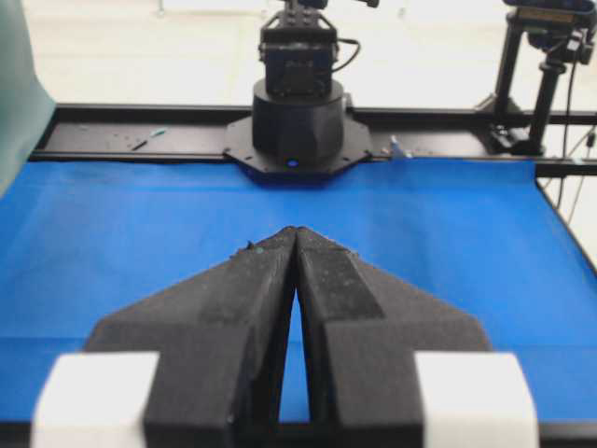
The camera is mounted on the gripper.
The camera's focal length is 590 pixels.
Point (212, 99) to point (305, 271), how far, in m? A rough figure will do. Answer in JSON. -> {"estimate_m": 2.4}
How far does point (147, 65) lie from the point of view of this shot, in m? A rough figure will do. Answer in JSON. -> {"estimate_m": 2.8}
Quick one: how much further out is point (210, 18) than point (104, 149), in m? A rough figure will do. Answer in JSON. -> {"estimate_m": 2.7}
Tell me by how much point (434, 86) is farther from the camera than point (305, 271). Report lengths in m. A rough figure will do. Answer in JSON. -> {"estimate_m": 2.4}
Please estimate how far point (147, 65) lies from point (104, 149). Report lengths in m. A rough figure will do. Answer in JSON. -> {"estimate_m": 2.1}
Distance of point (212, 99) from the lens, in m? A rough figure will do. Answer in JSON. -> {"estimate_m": 2.5}
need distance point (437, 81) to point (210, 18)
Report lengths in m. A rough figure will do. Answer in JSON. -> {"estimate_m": 1.6}
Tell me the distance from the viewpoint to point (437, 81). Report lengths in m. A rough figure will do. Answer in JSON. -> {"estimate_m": 2.6}
